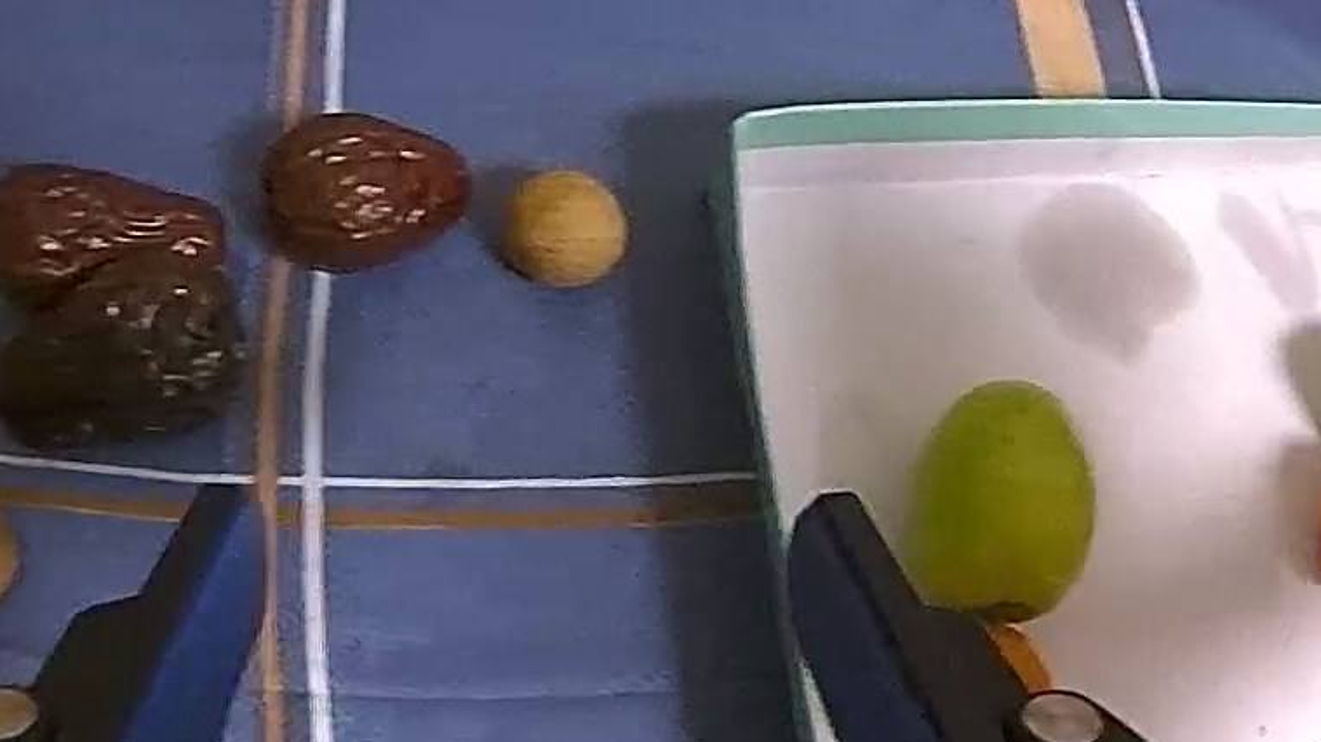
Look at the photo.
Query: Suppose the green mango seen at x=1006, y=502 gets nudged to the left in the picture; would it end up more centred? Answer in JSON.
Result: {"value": "yes"}
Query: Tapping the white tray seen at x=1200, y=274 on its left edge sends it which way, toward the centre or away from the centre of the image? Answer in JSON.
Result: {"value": "away from the centre"}
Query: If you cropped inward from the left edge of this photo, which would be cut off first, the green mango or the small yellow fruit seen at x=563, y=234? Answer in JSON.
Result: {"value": "the small yellow fruit"}
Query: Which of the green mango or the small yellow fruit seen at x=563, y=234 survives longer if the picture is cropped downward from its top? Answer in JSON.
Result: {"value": "the green mango"}
